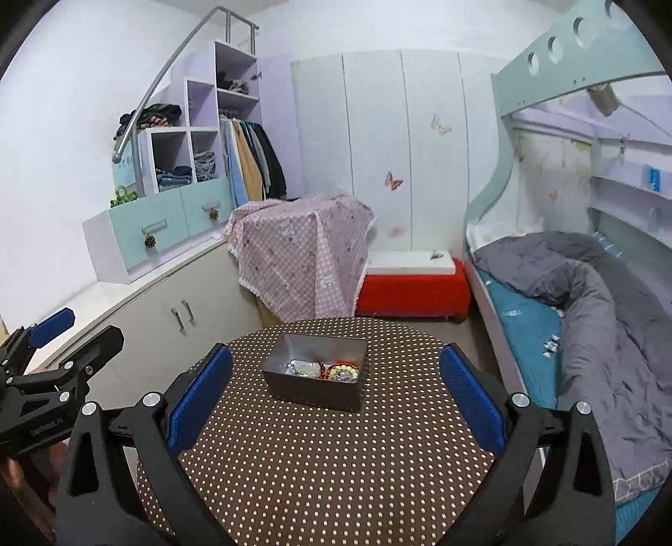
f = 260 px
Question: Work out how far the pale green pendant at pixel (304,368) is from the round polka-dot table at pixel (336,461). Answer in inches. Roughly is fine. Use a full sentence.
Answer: From the pale green pendant at pixel (304,368) to the round polka-dot table at pixel (336,461) it is 7 inches.

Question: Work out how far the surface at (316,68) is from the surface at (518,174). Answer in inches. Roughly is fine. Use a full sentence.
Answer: From the surface at (316,68) to the surface at (518,174) it is 61 inches.

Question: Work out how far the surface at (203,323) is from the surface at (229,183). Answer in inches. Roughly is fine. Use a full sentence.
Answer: From the surface at (203,323) to the surface at (229,183) it is 29 inches.

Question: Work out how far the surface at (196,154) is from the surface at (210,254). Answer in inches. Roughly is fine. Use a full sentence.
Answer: From the surface at (196,154) to the surface at (210,254) it is 21 inches.

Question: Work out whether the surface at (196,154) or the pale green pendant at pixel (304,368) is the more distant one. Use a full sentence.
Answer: Of the surface at (196,154) and the pale green pendant at pixel (304,368), the one farther from the camera is the surface at (196,154).

